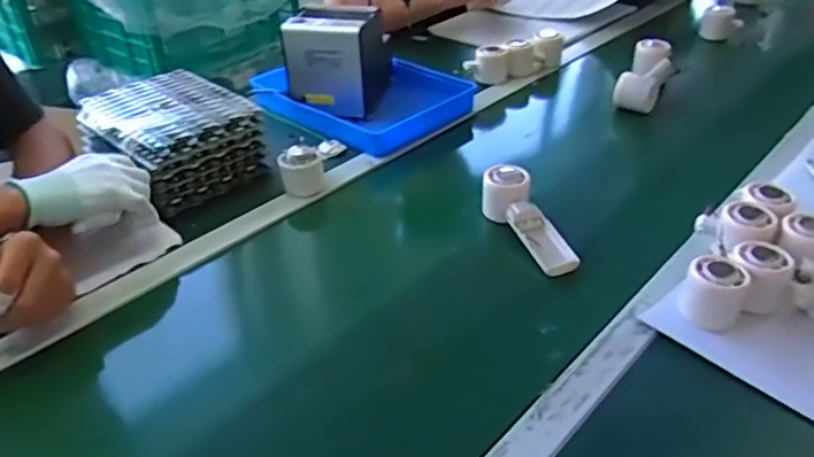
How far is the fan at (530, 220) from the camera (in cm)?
77.1
